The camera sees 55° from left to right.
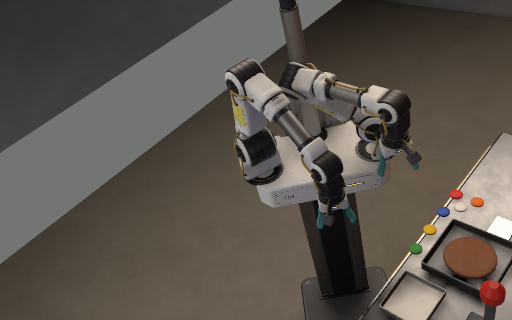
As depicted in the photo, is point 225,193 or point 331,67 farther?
point 331,67

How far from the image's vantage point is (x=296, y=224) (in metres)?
2.995

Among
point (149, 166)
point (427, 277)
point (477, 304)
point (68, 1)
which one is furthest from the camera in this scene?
point (68, 1)

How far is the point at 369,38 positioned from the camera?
175.78 inches

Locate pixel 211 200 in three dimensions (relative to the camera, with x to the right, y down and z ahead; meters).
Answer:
(-0.302, 0.274, 3.331)

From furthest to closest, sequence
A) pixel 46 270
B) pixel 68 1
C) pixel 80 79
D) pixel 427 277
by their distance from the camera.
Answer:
pixel 80 79, pixel 68 1, pixel 46 270, pixel 427 277

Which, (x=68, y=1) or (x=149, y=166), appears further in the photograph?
(x=68, y=1)

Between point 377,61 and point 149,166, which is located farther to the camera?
point 377,61

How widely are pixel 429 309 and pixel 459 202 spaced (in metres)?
0.449

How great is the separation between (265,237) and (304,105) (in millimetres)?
1587

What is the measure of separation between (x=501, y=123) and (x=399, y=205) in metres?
0.976

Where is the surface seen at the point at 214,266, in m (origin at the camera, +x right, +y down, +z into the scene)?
(-0.245, 0.628, 2.897)

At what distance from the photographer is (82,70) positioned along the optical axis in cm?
478.1

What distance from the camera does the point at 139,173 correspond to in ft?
12.281

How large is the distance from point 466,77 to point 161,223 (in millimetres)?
2484

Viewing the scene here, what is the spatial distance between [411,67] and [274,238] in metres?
1.954

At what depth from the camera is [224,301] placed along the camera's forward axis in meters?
2.697

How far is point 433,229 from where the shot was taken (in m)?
1.685

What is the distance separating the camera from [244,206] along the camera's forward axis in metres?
3.215

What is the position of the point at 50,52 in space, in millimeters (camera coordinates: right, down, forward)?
(-1881, -984, 4500)

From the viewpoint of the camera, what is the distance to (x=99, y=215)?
11.428 feet

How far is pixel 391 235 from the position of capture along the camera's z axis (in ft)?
9.089

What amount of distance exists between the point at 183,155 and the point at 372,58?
1811 millimetres
